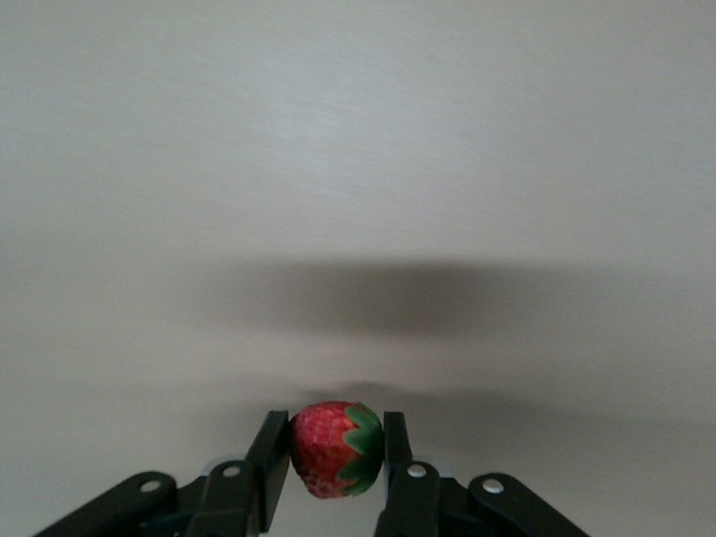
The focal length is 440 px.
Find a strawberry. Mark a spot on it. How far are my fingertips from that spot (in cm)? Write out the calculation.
Where the fingertips would meet: at (334, 437), depth ≈ 16.4 cm
Strawberry: at (337, 435), depth ≈ 13.7 cm
Ahead = object depth - fingertip depth = 13.7 - 16.4 = -2.7 cm
Right of the fingertips ≈ 0.3 cm
Down from the fingertips ≈ -1.1 cm
Total distance = sqrt(ahead^2 + right^2 + down^2) = sqrt((-2.7)^2 + 0.3^2 + (-1.1)^2) = 2.9 cm
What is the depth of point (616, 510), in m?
0.190
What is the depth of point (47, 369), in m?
0.194
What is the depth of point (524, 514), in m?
0.098
